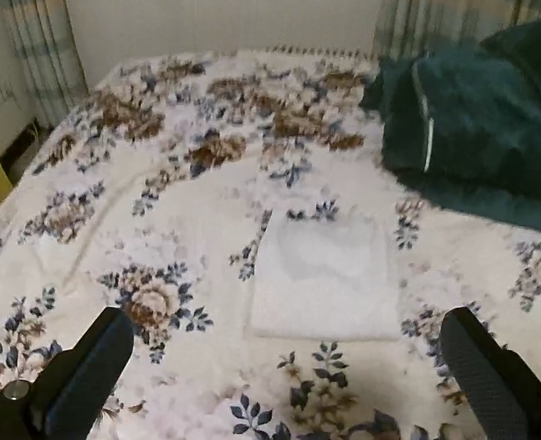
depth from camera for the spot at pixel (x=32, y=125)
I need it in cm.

163.3 cm from the camera.

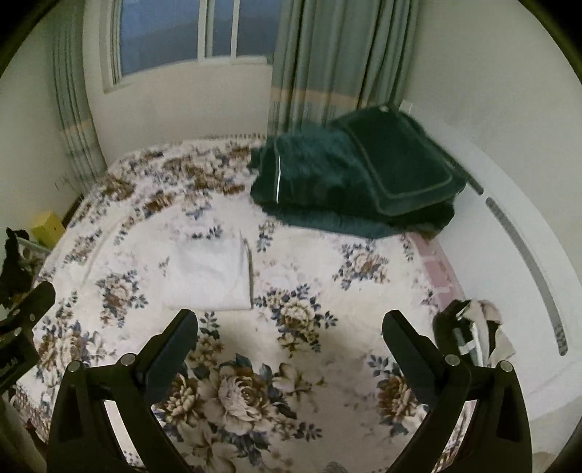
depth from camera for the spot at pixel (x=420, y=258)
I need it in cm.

65.8 cm from the camera.

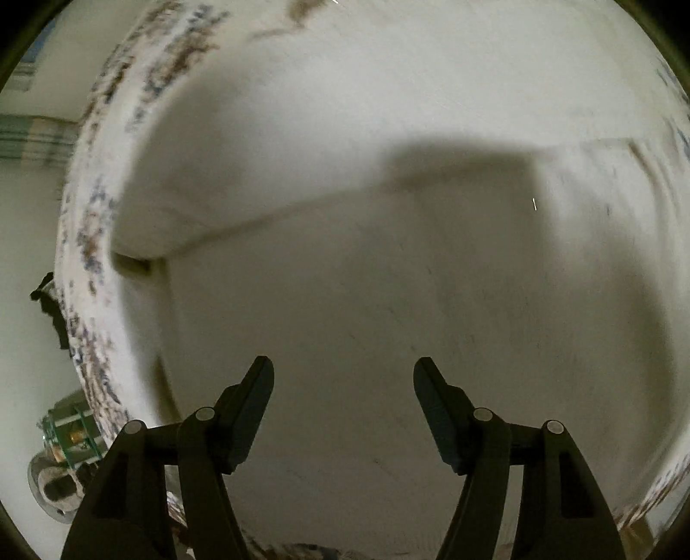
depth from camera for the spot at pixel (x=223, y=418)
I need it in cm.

7.0 cm from the camera.

